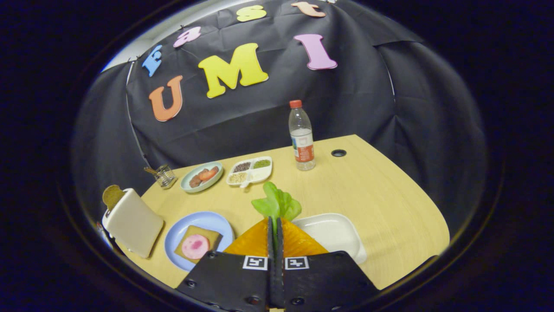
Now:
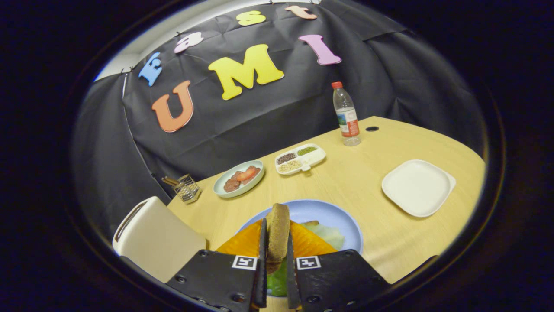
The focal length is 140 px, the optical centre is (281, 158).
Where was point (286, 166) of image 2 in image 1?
[236, 176]
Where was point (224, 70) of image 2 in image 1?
[212, 69]
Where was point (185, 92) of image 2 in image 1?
[176, 86]
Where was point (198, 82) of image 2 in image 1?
[189, 78]
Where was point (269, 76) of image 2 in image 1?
[253, 78]
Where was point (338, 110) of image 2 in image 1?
[292, 132]
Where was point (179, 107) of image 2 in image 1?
[170, 100]
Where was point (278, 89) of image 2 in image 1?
[260, 91]
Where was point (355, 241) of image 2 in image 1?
hidden
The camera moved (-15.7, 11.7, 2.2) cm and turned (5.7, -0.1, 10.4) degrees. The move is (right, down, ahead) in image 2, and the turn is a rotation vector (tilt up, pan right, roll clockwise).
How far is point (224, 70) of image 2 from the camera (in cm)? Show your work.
Same point in image 1: (212, 69)
Lens distortion: too large to triangulate
Estimated depth ~ 57.6 cm
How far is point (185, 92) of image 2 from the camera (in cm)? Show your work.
Same point in image 1: (176, 86)
Lens distortion: too large to triangulate
Estimated depth ~ 58.2 cm
